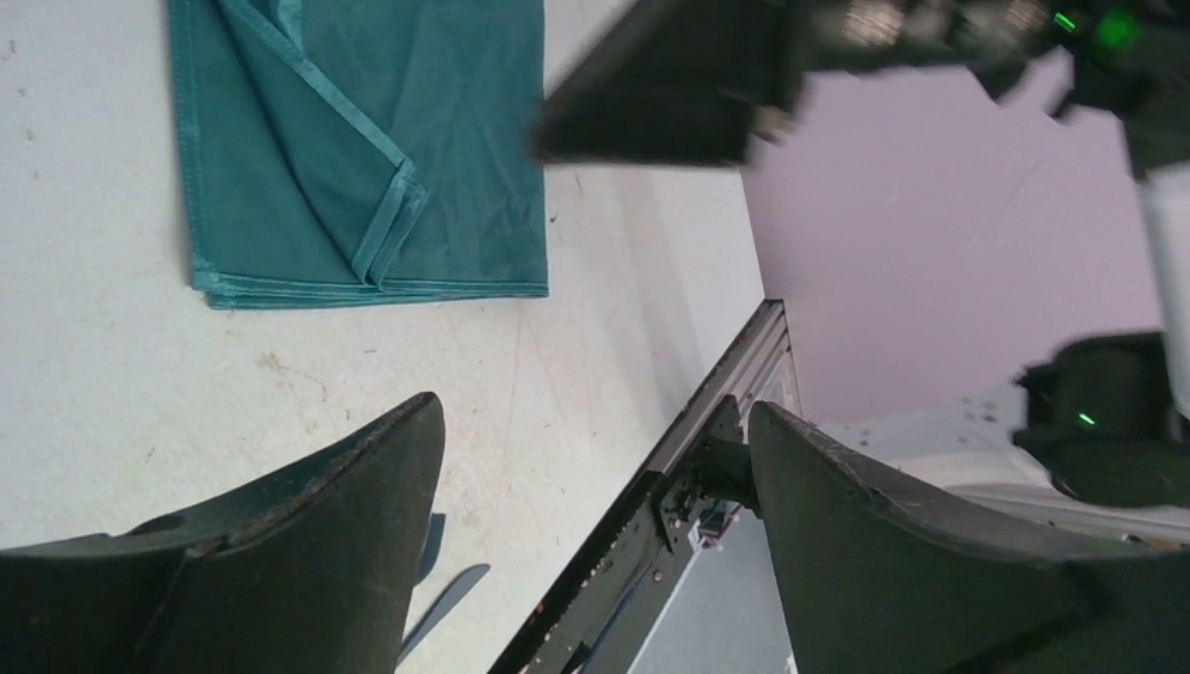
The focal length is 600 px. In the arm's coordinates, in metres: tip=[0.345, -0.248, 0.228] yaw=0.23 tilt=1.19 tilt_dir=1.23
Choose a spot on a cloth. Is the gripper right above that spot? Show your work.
Cloth: at (357, 101)
Where the gripper would land: (220, 383)
Gap right in the image ≈ 0.067 m
Gap up in the image ≈ 0.154 m
Image right, in the arm's axes = (cos(yaw), sin(yaw)) = (cos(0.23), sin(0.23)) = (0.974, 0.228)
Image up, in the arm's axes = (-sin(yaw), cos(yaw)) = (-0.228, 0.974)
Move = gap right × image right + gap up × image up = 0.067 × (0.974, 0.228) + 0.154 × (-0.228, 0.974) = (0.030, 0.165) m
Goal = tip + move = (0.345, -0.248) + (0.030, 0.165) = (0.375, -0.083) m
Length of the move = √(0.030² + 0.165²) = 0.168 m
Lined up (within 0.02 m)? 0.168 ≥ 0.02, so no
